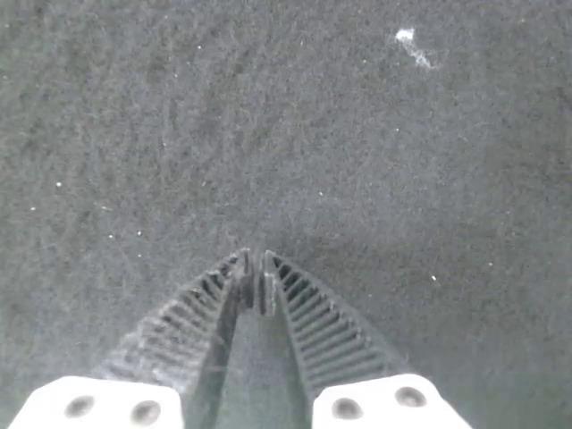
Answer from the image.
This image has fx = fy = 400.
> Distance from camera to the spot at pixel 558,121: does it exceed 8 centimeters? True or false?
true
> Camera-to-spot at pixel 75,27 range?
about 14.0 centimeters
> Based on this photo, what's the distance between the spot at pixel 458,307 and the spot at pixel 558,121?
about 7.1 centimeters
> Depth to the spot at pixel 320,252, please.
about 13.1 centimeters
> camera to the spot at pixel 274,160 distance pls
about 13.3 centimeters
